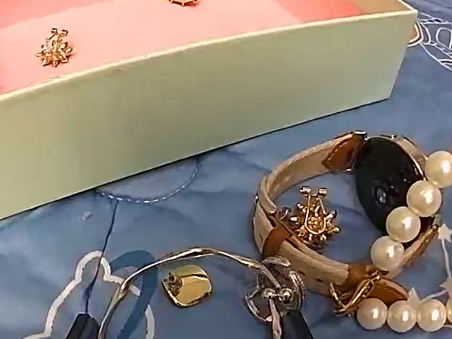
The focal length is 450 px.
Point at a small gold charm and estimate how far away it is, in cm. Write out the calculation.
Position in the image: (185, 283)
Opposite edges: (169, 297), (206, 273)
Apparent size = √((206 − 169)² + (297 − 273)²) = 44 px
Actual size ≈ 1.4 cm
Distance from the camera = focal length × actual size / apparent size = 450 × 1.4 / 44 = 14.3 cm
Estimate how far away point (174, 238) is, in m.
0.15
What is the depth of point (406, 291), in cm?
12.5
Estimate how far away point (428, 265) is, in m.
0.14
